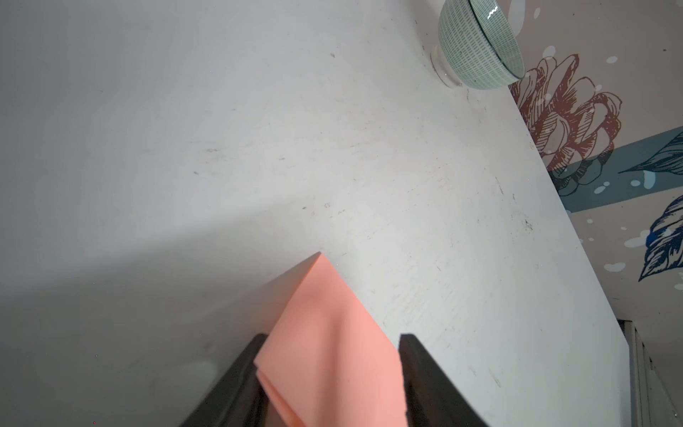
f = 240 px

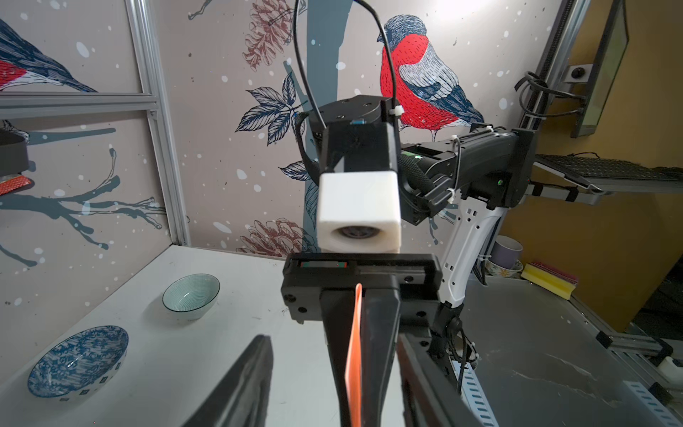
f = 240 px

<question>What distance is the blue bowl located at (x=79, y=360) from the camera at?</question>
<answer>About 0.428 metres from the camera.</answer>
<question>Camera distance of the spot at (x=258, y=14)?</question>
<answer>0.590 metres, roughly.</answer>
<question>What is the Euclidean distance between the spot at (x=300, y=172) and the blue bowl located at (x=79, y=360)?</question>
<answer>About 0.590 metres apart.</answer>
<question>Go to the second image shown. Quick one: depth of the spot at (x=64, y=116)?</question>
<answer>Approximately 0.494 metres.</answer>
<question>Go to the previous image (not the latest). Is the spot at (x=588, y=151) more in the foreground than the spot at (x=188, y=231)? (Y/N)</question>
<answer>N</answer>
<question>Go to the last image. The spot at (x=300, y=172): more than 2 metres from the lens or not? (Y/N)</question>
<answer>N</answer>
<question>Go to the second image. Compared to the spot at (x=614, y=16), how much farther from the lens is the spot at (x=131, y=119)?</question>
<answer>The spot at (x=131, y=119) is farther by 0.228 metres.</answer>
